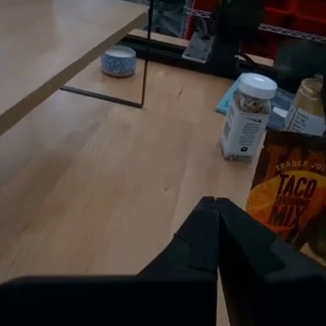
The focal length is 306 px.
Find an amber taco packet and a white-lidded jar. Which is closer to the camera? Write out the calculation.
Amber taco packet: pixel (291, 189), depth ≈ 25.0 cm
White-lidded jar: pixel (246, 120), depth ≈ 36.8 cm
Depths: 25.0 < 36.8
Closer: amber taco packet
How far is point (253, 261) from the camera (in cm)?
6.4
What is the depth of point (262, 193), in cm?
26.1
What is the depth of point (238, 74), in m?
0.613
